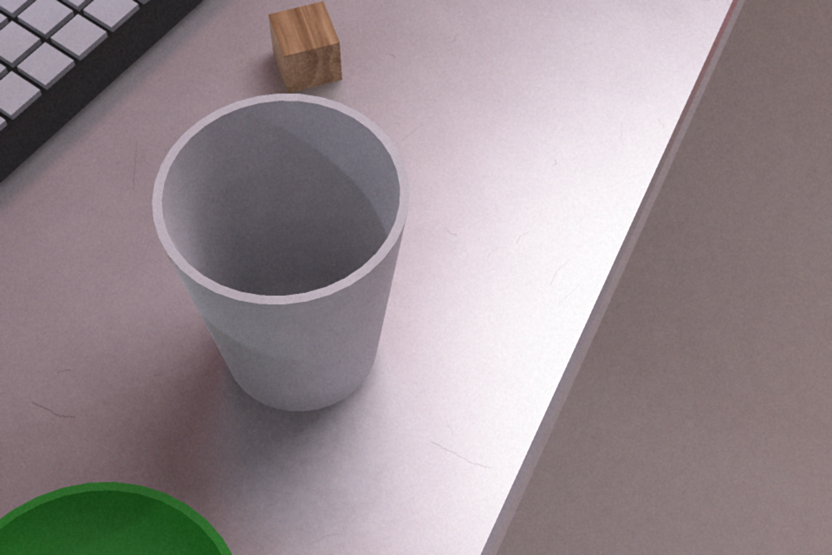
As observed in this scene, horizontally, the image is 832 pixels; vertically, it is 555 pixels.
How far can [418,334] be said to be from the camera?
52.8 centimetres

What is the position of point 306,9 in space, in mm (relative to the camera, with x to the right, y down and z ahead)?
(-45, -109, 581)

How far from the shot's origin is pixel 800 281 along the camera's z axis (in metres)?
1.639

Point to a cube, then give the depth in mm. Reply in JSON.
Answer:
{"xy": [305, 47], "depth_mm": 570}

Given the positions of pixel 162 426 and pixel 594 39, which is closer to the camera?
pixel 162 426

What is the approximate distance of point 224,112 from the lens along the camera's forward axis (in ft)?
1.515

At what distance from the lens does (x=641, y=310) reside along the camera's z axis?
1618 mm

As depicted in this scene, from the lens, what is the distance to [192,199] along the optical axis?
0.470 metres

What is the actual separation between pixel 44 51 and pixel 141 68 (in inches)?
1.58

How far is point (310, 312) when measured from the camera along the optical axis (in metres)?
0.433

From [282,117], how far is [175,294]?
0.100 meters

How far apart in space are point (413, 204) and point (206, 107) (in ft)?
0.320

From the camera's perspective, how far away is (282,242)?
1.699ft

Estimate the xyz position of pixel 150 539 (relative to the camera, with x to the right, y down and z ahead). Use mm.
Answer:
(-88, 87, 475)

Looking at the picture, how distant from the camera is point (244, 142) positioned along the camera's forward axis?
47.5 centimetres

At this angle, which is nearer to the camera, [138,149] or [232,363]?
[232,363]

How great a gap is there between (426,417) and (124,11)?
8.54 inches

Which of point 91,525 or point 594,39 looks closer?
point 91,525
